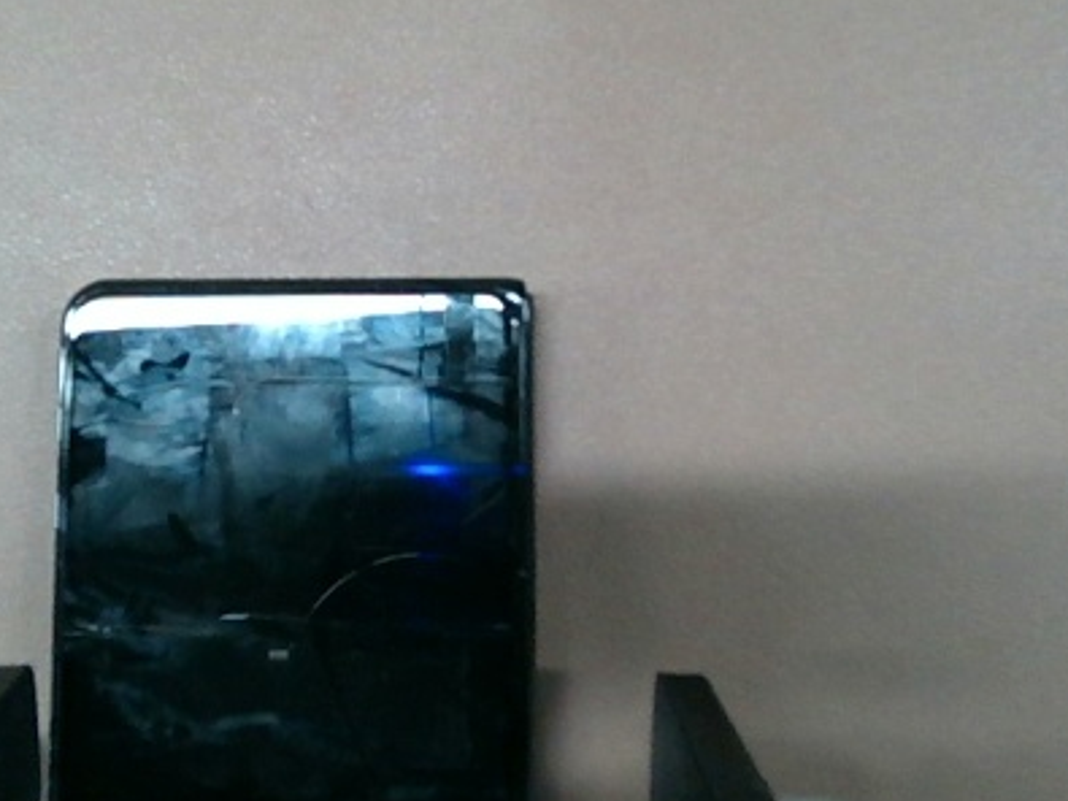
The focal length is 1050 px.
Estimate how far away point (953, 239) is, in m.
0.17
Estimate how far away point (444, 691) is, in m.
0.15
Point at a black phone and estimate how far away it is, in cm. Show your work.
Position in the image: (298, 556)
Edge pixels: (55, 621), (531, 621)
Span in the image = 531 - 55 = 476 px
Real span ~ 7.0 cm
Distance = focal length * real span / span in the image = 1050 * 7.0 / 476 = 15.4 cm
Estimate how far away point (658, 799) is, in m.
0.14
